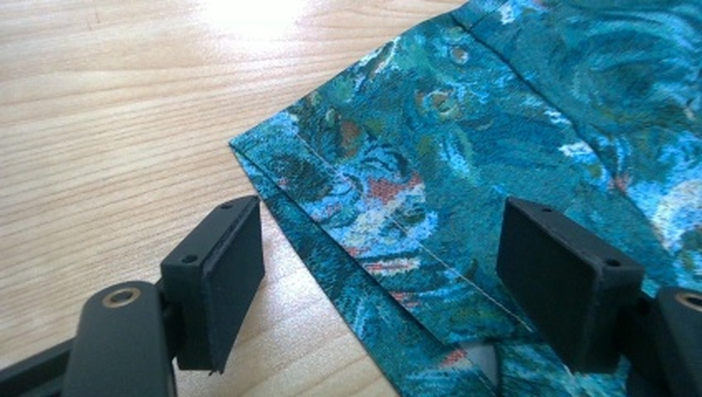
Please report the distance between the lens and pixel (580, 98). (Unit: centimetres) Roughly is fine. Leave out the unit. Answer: 15
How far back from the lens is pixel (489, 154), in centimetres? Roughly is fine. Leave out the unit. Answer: 12
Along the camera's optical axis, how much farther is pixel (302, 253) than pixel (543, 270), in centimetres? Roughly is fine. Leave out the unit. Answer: 4
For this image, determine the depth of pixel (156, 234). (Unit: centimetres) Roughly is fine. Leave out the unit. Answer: 11
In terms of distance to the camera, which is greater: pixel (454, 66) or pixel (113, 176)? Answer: pixel (454, 66)
